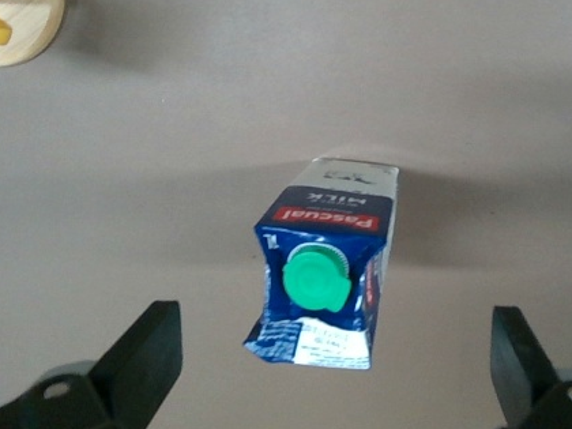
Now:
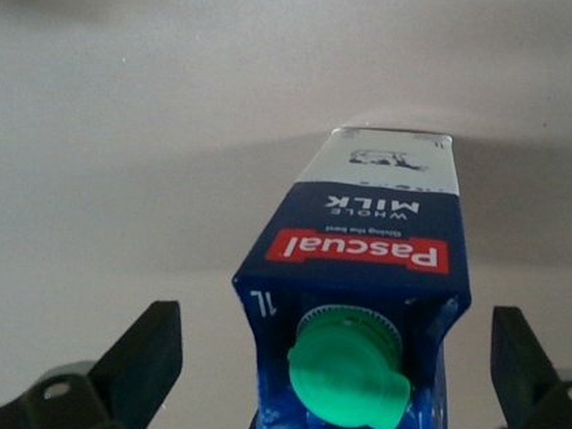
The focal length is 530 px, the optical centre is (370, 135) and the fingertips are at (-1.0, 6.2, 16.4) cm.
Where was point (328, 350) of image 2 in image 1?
[306, 266]
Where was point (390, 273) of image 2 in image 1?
[343, 228]
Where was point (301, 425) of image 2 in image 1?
[287, 315]
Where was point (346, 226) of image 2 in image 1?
[320, 207]
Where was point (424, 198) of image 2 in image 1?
[370, 197]
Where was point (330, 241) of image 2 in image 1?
[309, 213]
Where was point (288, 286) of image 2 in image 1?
[285, 233]
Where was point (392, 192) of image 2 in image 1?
[350, 194]
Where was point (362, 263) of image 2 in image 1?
[328, 223]
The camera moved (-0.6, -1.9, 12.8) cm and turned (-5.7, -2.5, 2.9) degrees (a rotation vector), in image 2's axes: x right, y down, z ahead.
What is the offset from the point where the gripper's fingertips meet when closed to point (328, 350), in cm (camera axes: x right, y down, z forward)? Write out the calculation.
In image 1: (306, 266)
Lens distortion: small
Without the rotation = (306, 266) rotated by (5.7, 2.5, -2.9) degrees = (336, 213)
Disparity in y = 213 - 350 = -137 px
Pixels from centre = 213 - 135 = 78 px
Depth = (focal length · move down - pixels from centre · move ahead) / disparity = (530 · (-1.9) - 78 · 12.8) / (-137) = (-1007 - 998.4) / (-137) = -2005.4 / (-137) = 14.6 cm
Right of the camera = (x - centre x) · depth / focal length = (328 - 370) · 14.6 / 530 = -1.2 cm
Down from the camera = (y - centre y) · depth / focal length = (350 - 135) · 14.6 / 530 = 5.9 cm
From the fingertips = (right, down, depth) - fingertips = (-1.2, 5.9, 14.6) - (-1.0, 6.2, 16.4) = (-0.2, -0.3, -1.8) cm
Between the fingers? yes
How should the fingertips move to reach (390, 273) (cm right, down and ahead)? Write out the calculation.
In image 1: (343, 228)
Lens distortion: small
Without the rotation = (343, 228) rotated by (5.7, 2.5, -2.9) degrees = (370, 175)
Disparity in y = 175 - 273 = -98 px
Pixels from centre = 175 - 135 = 40 px
Depth = (focal length · move down - pixels from centre · move ahead) / disparity = (530 · (-1.9) - 40 · 12.8) / (-98) = (-1007 - 512) / (-98) = -1519 / (-98) = 15.5 cm
Right of the camera = (x - centre x) · depth / focal length = (390 - 370) · 15.5 / 530 = 0.6 cm
Down from the camera = (y - centre y) · depth / focal length = (273 - 135) · 15.5 / 530 = 4.0 cm
From the fingertips = (right, down, depth) - fingertips = (0.6, 4.0, 15.5) - (-1.0, 6.2, 16.4) = (1.6, -2.2, -0.9) cm
Between the fingers? no
